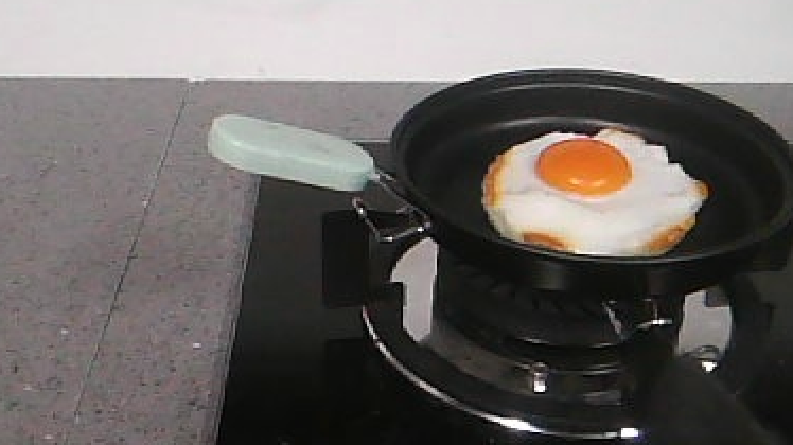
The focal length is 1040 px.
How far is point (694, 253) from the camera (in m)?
0.368
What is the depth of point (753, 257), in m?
0.385
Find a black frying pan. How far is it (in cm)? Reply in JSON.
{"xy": [448, 138], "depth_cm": 48.5}
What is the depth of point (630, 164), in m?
0.449
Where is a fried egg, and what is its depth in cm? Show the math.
Position in the image: (609, 191)
Edge pixels: (484, 192), (707, 192)
Apparent size = 707 - 484 = 223 px
Real size: about 9.1 cm
Depth = focal length * real size / apparent size = 1040 * 9.1 / 223 = 42.4 cm
